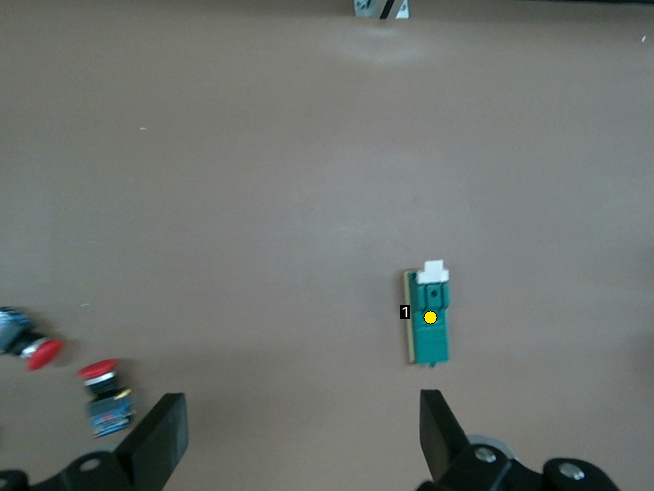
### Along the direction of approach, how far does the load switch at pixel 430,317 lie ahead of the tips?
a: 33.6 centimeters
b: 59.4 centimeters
a

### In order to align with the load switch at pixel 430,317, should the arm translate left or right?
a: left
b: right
b

